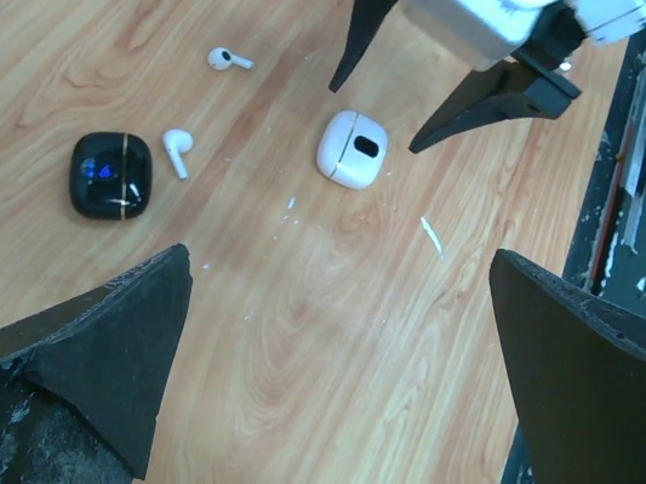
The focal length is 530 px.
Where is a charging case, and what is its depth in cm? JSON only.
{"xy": [355, 141], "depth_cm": 35.8}
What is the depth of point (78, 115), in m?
0.323
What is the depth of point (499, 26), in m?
0.174
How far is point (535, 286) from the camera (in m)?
0.118
